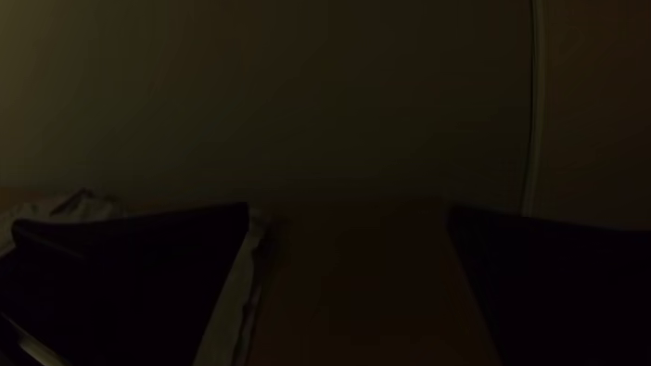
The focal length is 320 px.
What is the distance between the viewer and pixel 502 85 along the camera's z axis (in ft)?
1.90

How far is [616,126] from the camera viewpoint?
46.7cm

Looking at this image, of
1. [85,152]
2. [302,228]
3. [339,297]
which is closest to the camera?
[339,297]

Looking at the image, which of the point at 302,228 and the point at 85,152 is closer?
the point at 302,228

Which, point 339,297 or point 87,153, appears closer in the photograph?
point 339,297

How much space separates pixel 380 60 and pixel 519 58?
32.6cm

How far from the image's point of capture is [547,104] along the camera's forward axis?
1.935 ft

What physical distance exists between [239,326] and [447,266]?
24.6 cm

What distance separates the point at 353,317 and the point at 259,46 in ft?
1.52

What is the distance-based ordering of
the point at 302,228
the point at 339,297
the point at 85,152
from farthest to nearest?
the point at 85,152
the point at 302,228
the point at 339,297

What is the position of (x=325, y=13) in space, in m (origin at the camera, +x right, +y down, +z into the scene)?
(-0.003, -0.302, 0.513)

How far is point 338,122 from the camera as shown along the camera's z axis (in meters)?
0.58

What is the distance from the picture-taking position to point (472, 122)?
1.970ft

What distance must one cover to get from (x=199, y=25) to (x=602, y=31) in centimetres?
84.8

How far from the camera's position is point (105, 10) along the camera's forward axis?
0.47 meters

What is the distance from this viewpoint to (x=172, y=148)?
578 mm

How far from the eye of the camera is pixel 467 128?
1.981ft

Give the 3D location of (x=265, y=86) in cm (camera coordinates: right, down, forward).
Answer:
(-11.0, -17.1, 55.1)

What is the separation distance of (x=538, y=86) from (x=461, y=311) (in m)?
0.58

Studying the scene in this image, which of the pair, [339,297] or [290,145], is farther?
[290,145]

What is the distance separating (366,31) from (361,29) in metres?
0.01

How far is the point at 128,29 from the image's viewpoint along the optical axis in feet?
1.61

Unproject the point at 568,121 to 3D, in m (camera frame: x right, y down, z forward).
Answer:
(0.548, -0.117, 0.561)
